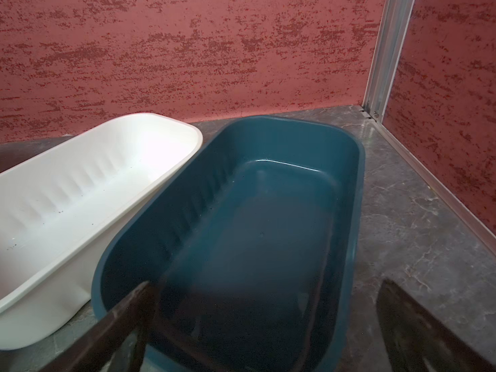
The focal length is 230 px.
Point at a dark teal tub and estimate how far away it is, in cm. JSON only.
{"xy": [242, 237], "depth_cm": 23.2}
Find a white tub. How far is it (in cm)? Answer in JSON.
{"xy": [32, 226], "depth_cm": 24.8}
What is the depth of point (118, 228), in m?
0.19
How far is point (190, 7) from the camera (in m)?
0.36
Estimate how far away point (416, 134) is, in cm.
39.2
